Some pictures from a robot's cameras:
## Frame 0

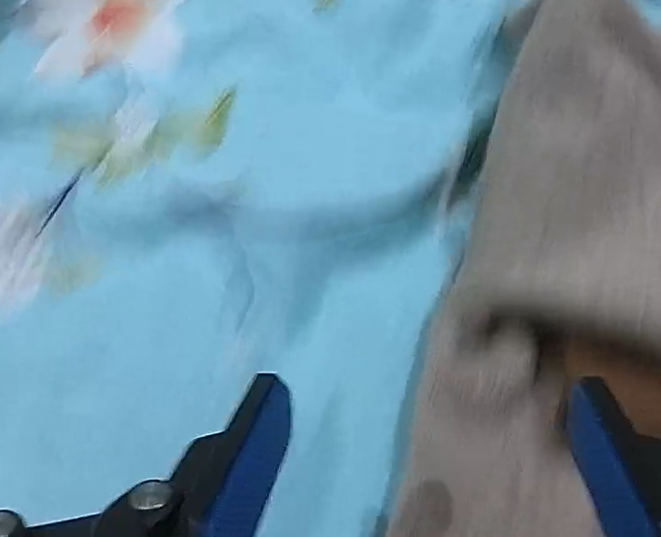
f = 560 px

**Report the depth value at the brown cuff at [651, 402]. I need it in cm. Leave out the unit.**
17.2

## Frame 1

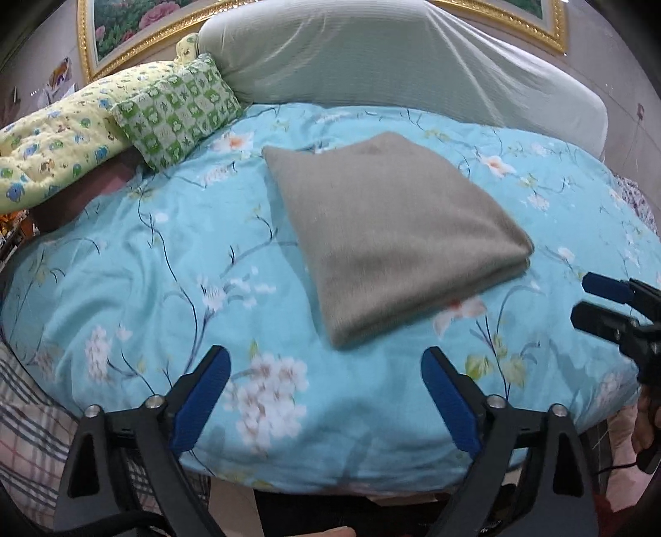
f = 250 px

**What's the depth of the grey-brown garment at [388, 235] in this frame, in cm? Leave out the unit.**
19.9

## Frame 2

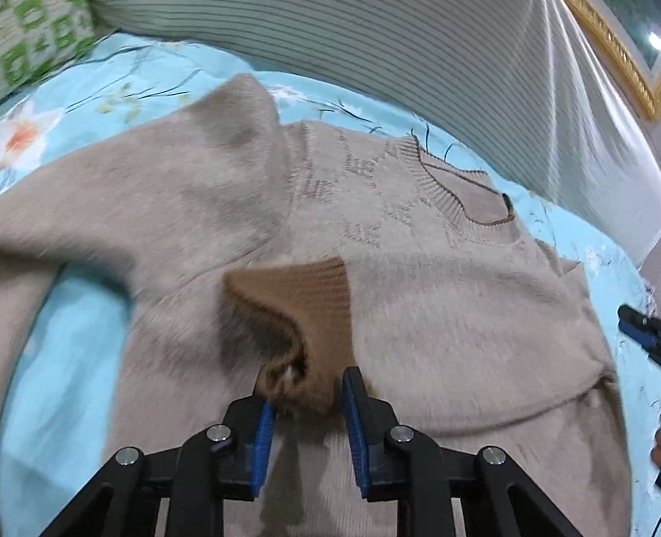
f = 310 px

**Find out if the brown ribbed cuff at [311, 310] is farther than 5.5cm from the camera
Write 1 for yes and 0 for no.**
1

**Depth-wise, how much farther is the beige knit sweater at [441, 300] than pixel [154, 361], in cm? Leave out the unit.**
9.2

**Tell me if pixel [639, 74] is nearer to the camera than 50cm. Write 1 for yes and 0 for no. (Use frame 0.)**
1

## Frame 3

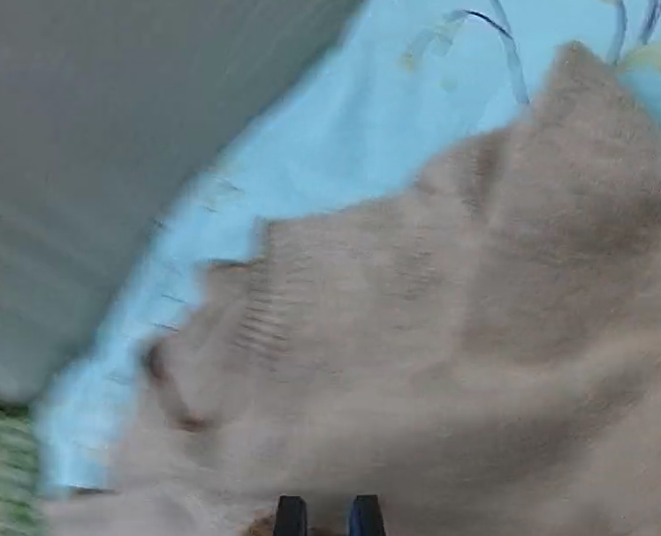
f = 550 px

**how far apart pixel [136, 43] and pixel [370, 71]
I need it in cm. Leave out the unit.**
13.5

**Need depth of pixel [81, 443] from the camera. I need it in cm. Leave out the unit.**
45.2

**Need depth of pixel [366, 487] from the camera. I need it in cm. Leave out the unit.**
16.0

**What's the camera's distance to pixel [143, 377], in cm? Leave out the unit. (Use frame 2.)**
10.4

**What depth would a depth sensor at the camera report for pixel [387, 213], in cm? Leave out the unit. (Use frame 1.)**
21.2

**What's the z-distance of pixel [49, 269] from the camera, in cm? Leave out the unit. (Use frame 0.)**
19.7

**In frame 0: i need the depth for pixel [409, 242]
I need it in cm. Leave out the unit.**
21.2

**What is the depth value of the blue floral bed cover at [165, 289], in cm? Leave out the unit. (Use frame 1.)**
21.9

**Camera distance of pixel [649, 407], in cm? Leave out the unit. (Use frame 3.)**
10.2

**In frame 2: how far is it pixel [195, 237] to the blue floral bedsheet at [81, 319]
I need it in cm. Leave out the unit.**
7.3

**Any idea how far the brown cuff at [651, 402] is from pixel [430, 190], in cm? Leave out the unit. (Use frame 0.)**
11.9

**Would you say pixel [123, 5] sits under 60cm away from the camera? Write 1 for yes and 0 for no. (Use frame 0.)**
1

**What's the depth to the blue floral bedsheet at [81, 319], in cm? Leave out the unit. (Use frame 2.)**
10.9

